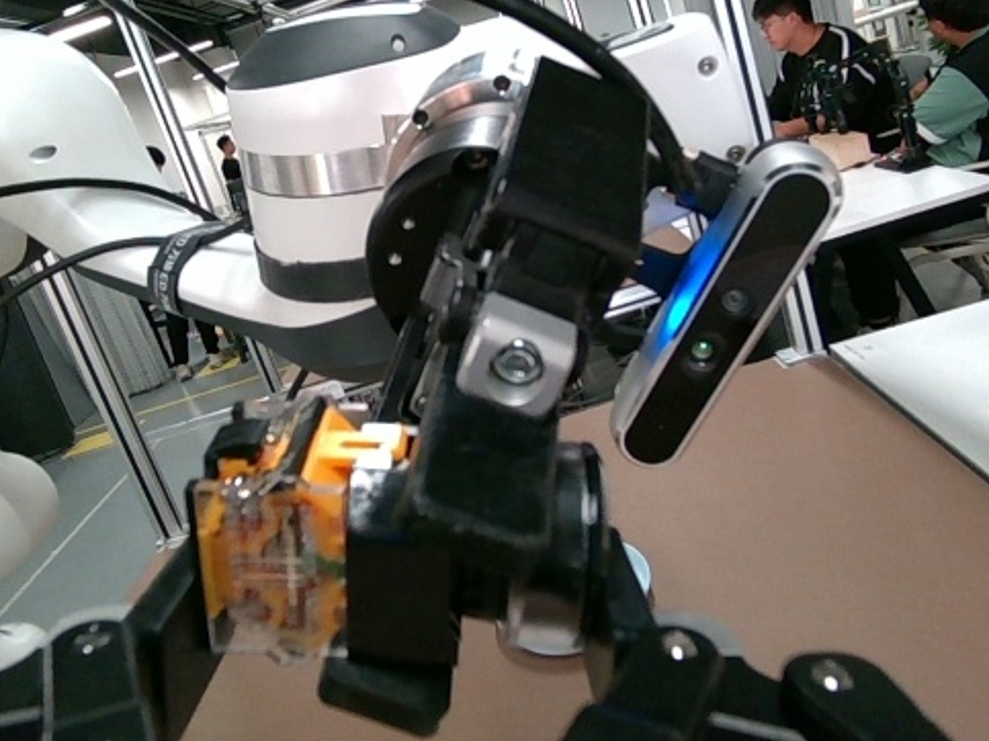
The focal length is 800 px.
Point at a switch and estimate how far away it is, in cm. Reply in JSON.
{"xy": [281, 549], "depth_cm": 12.4}
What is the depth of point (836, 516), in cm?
90.5
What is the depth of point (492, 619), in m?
0.131
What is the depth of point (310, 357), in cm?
35.9
